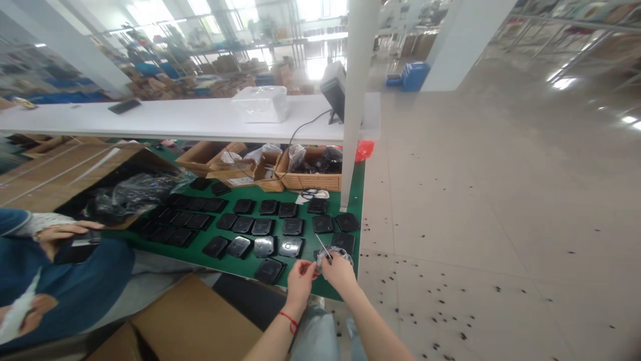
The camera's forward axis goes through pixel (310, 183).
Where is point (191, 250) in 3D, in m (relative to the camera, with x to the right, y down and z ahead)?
(-0.499, 0.374, 0.665)

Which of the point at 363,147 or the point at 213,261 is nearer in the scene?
the point at 213,261

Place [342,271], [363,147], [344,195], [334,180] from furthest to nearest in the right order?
[363,147] → [334,180] → [344,195] → [342,271]

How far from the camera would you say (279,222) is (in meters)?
0.72

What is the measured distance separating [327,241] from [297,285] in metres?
0.25

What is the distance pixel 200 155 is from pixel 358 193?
3.211 feet

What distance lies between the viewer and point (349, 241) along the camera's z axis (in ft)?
1.97

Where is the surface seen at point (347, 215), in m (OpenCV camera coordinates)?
(0.157, 0.184, 0.679)

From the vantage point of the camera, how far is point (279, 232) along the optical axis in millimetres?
697

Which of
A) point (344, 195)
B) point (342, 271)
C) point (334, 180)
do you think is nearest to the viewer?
point (342, 271)

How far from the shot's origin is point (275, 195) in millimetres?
822

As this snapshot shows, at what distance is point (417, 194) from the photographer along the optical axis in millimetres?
1523

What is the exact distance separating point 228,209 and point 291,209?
32.4 centimetres

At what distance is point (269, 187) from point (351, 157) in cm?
49.8

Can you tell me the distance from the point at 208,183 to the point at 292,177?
23.24 inches

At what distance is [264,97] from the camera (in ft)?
1.23

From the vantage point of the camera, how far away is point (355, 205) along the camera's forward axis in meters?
0.72

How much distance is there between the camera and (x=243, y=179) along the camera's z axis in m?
0.84

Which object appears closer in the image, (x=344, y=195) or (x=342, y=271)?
(x=342, y=271)

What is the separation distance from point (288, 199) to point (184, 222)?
0.50 metres

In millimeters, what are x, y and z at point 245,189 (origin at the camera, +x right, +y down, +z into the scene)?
(-367, 46, 895)

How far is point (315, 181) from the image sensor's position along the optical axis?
707 millimetres
